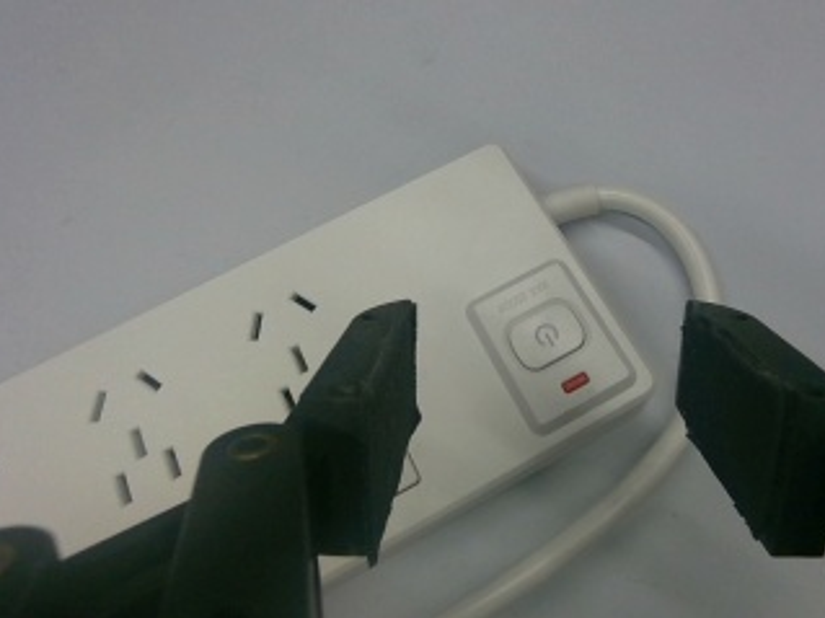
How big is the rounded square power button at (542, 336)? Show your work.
Physical size ≈ 1.7 cm
Edge pixels: (516, 350), (578, 319)
Size in the image = √((578 - 516)² + (350 - 319)²) = 69 px
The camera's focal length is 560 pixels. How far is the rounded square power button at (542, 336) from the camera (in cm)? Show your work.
Distance = focal length × physical size / size in the image = 560 × 1.7 / 69 = 13.8 cm
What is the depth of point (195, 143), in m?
0.203
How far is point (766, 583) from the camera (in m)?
0.138
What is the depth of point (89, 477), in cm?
13.8
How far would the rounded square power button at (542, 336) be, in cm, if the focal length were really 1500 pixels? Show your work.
Distance = focal length × physical size / size in the image = 1500 × 1.7 / 69 = 37.0 cm
